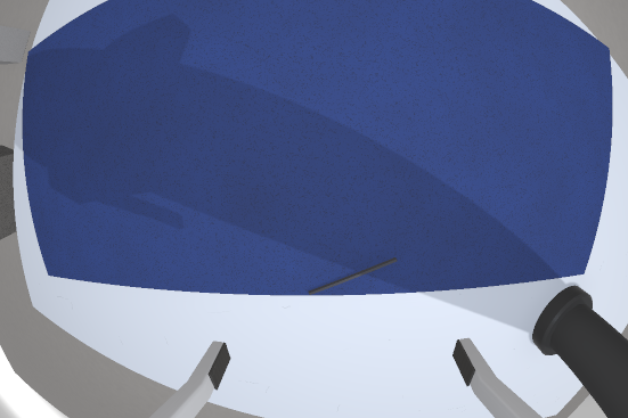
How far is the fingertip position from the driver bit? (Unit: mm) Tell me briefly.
About 96 mm.

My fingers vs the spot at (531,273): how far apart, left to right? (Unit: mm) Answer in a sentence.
My estimate is 183 mm to the right.

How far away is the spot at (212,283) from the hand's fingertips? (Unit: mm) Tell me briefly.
Something like 138 mm.

